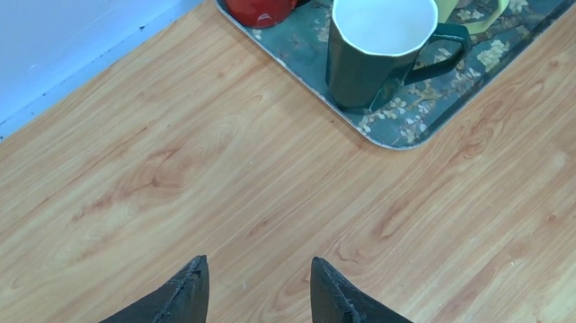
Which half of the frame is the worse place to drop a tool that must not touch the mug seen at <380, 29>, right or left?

right

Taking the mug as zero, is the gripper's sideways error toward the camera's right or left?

left

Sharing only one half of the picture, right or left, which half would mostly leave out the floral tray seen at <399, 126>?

left

